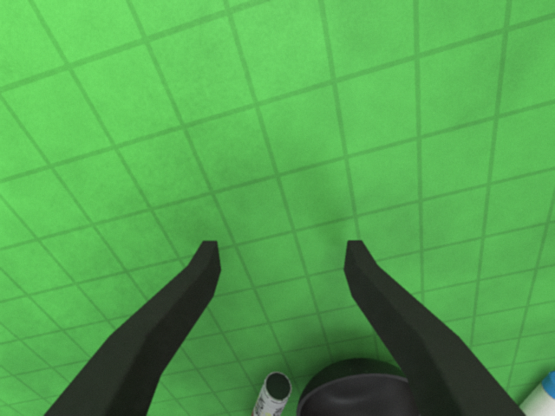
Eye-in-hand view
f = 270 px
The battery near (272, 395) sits 19.3 cm from the camera.
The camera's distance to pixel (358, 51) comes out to 10.7 cm.
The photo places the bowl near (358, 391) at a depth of 21.8 cm.
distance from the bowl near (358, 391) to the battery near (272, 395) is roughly 7.5 cm
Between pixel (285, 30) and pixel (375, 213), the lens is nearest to pixel (285, 30).
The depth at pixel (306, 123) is 12.0 cm.
